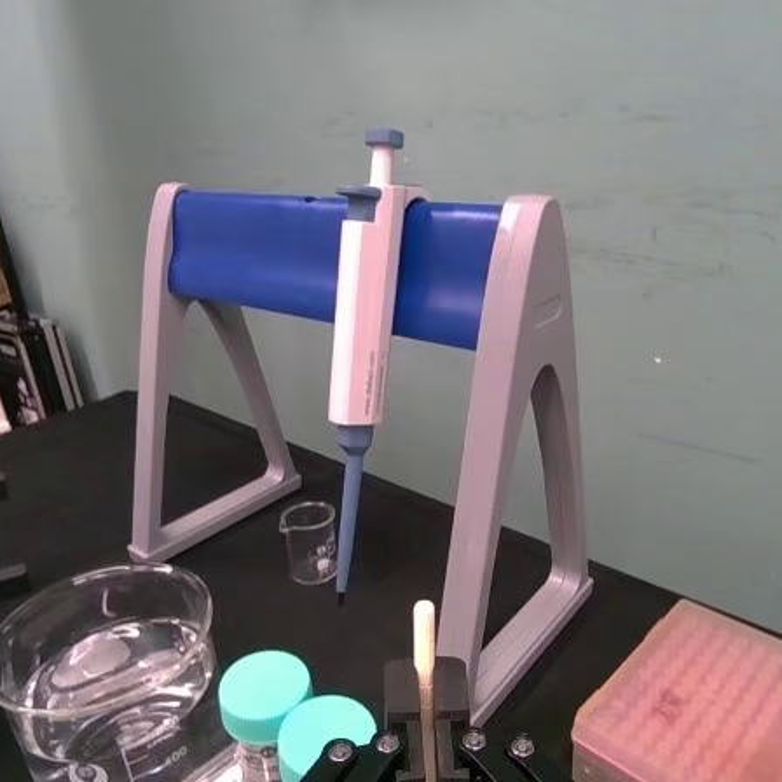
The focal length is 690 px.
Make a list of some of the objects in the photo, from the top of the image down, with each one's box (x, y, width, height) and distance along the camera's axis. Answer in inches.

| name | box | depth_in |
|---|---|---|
| pipette | [328, 129, 96, 475] | 13.0 |
| blue gray pipette stand | [129, 183, 463, 540] | 12.4 |
| small glass beaker | [279, 503, 58, 82] | 19.0 |

